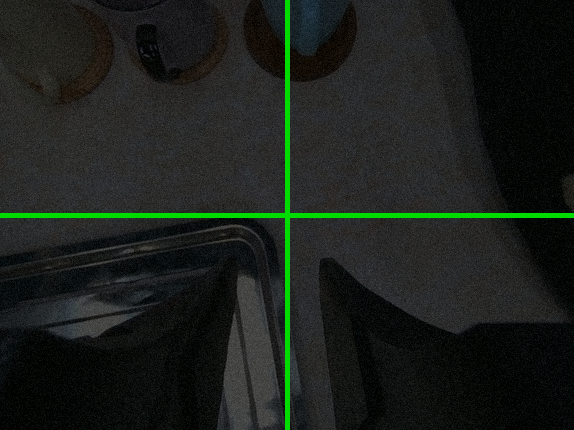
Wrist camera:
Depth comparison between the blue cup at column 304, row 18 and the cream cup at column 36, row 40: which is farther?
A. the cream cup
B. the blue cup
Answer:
A. the cream cup
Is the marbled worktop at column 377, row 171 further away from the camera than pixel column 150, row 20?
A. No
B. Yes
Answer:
B. Yes
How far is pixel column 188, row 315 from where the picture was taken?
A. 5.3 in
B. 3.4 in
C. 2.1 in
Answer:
B. 3.4 in
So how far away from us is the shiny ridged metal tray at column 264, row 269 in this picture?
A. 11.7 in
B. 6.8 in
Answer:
A. 11.7 in
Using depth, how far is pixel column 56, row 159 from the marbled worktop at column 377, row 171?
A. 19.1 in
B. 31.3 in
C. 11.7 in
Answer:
C. 11.7 in
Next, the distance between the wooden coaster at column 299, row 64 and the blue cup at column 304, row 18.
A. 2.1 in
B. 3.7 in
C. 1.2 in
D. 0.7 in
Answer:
B. 3.7 in
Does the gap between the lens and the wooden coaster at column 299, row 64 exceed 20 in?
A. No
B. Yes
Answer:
A. No
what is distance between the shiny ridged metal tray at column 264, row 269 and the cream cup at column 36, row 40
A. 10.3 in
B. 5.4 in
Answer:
A. 10.3 in
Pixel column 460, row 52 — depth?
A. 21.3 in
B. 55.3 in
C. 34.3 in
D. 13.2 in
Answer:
D. 13.2 in
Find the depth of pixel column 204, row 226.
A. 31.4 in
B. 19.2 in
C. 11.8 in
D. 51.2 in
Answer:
C. 11.8 in
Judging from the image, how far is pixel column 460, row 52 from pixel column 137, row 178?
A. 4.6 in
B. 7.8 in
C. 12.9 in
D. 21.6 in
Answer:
C. 12.9 in
